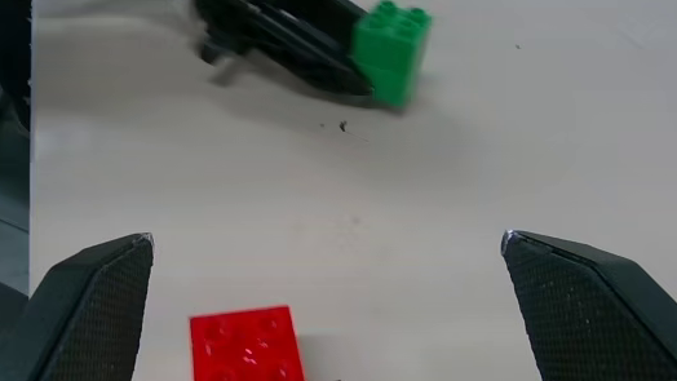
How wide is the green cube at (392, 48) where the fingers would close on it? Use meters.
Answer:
I'd estimate 0.036 meters.
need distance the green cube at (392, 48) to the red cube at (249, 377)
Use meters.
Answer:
I get 0.181 meters.
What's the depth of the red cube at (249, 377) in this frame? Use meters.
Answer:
It's about 0.140 meters away.
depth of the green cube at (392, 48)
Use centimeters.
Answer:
The green cube at (392, 48) sits about 25.6 centimeters away.
